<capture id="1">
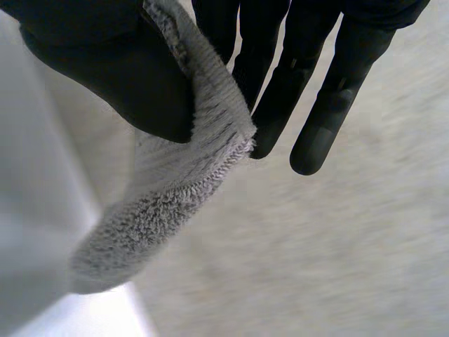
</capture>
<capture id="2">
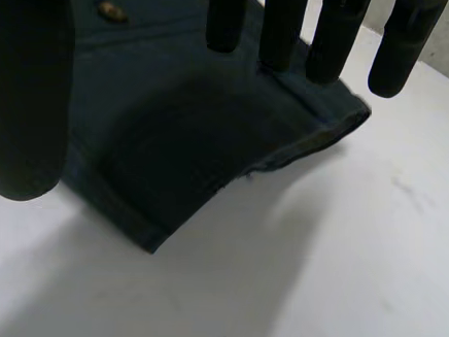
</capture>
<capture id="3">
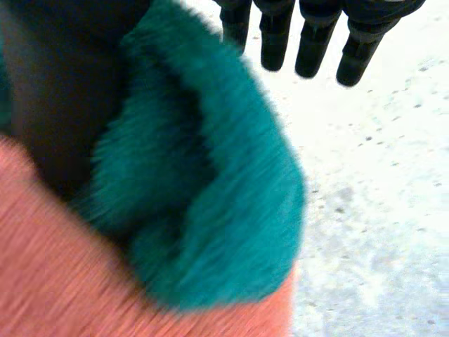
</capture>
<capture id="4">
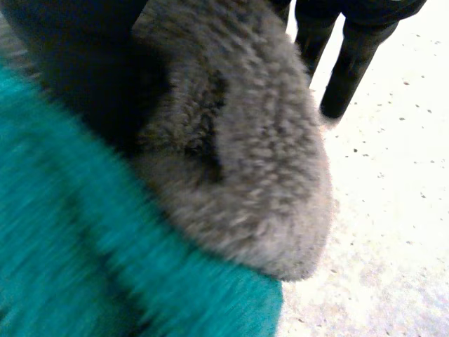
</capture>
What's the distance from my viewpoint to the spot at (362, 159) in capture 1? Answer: The camera is 54.0 cm from the spot at (362, 159) in capture 1.
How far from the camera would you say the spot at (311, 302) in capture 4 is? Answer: It's 45.9 cm away.
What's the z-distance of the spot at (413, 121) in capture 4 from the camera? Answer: Estimated at 50.7 cm.
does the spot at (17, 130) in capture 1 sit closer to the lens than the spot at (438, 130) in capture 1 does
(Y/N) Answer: Y
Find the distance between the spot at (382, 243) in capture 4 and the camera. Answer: Estimated at 47.0 cm.
